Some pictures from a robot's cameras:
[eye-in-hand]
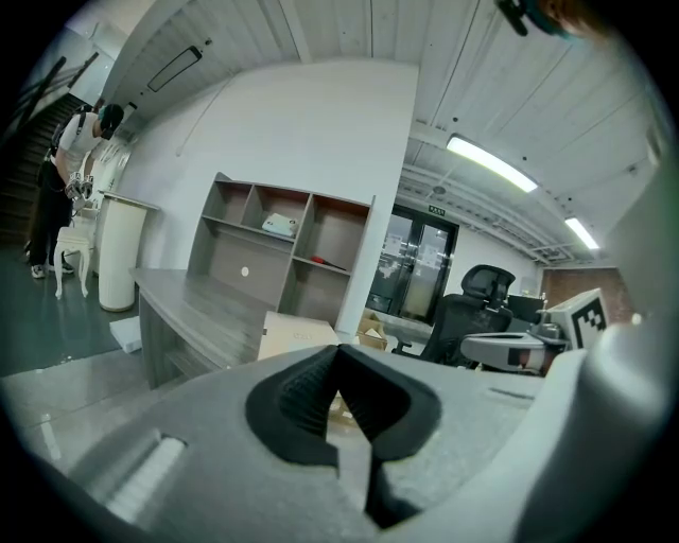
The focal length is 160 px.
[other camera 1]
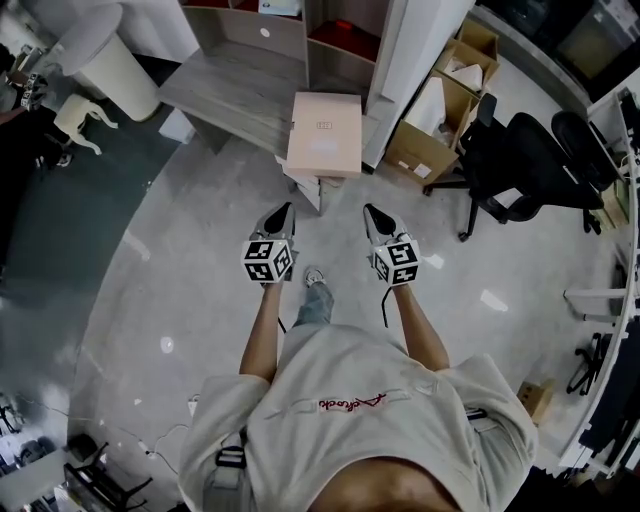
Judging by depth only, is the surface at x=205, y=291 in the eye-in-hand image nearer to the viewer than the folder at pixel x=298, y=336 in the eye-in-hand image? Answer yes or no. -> No
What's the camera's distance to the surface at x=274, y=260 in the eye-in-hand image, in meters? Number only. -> 0.772
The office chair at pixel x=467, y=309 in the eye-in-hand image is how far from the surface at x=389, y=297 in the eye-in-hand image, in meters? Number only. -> 2.736
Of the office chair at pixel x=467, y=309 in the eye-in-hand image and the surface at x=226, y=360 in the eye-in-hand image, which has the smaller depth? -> surface at x=226, y=360 in the eye-in-hand image
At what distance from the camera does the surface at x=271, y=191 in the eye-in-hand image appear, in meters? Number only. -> 0.703
